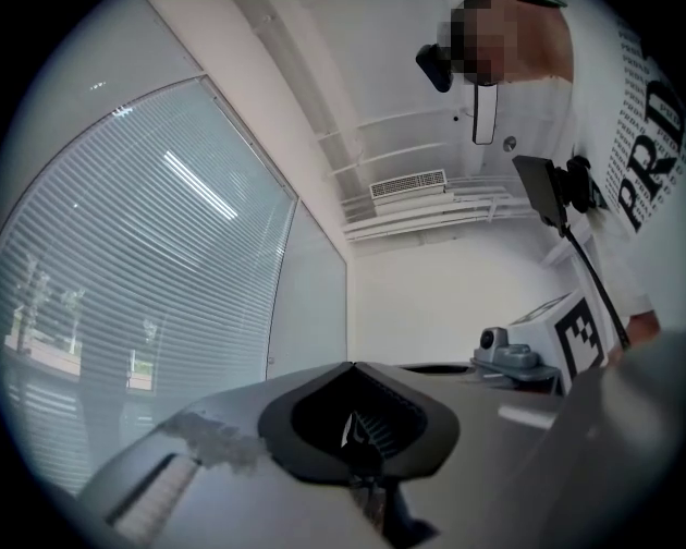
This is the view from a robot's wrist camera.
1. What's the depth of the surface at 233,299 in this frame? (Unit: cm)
The depth is 63cm.
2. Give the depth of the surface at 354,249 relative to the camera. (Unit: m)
Around 2.50m.
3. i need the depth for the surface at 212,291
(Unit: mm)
Approximately 544mm.
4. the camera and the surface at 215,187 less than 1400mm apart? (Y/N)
Y
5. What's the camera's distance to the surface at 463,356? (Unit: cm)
145cm or so.
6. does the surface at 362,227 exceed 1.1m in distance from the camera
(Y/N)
Y
